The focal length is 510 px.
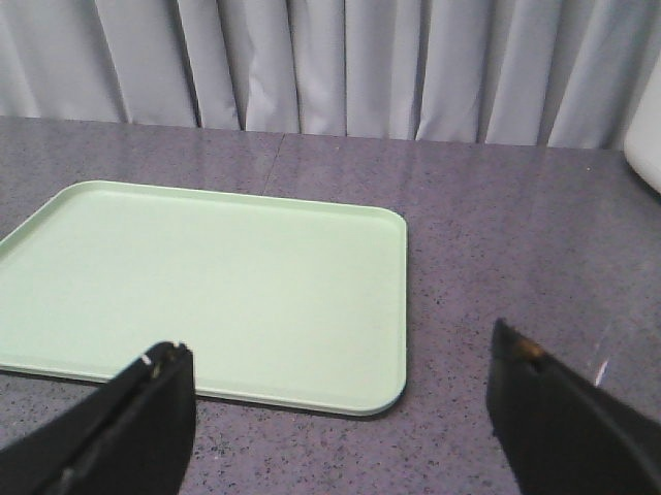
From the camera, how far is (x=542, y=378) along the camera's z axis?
0.09 m

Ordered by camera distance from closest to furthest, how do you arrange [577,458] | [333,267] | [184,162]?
1. [577,458]
2. [333,267]
3. [184,162]

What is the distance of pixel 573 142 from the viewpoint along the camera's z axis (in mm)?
734

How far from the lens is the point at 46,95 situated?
76.0 cm

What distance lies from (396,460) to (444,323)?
0.443 feet

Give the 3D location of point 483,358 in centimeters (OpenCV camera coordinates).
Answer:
(12.1, 9.5, 39.4)

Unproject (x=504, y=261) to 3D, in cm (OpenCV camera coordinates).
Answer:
(17.4, 2.5, 50.2)

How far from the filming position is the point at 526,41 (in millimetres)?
666

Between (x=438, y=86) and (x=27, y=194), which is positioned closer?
(x=27, y=194)

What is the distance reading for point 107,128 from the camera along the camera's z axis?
753mm

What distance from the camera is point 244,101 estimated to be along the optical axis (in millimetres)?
756

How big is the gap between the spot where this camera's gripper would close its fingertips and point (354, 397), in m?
0.25

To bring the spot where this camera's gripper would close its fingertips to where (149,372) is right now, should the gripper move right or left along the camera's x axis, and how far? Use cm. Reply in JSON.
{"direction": "left", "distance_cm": 3.6}

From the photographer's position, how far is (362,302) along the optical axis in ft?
1.43

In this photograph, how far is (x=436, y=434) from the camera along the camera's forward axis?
33.7 cm

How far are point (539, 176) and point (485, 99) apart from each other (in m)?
0.14

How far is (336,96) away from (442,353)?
0.45m

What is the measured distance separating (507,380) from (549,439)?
0.69 inches

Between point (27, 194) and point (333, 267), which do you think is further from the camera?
point (27, 194)

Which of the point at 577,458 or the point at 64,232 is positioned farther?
the point at 64,232

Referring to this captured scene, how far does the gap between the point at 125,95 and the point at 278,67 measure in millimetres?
230

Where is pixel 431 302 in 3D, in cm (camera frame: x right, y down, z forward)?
(9.1, 5.9, 44.6)

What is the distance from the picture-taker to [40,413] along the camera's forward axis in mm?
343

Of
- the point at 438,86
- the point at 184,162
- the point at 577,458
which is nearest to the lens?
the point at 577,458

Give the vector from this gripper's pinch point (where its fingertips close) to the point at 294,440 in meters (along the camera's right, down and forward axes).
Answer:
(-0.024, 0.101, 0.214)

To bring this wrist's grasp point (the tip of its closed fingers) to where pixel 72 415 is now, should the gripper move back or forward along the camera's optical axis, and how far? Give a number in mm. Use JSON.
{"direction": "back", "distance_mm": 34}

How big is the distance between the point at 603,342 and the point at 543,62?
422 mm
